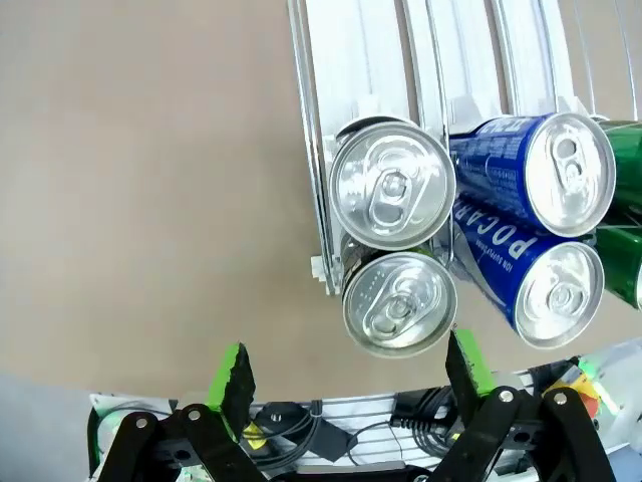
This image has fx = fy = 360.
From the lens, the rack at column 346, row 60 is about 23.6 cm away.
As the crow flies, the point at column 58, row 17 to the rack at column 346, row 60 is 28.1 cm.
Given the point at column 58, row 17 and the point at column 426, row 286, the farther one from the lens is the point at column 58, row 17.
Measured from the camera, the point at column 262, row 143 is 26.1 cm away.
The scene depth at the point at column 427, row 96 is 24.1 cm.
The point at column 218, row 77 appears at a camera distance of 24.8 cm.
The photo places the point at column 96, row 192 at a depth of 27.5 cm.
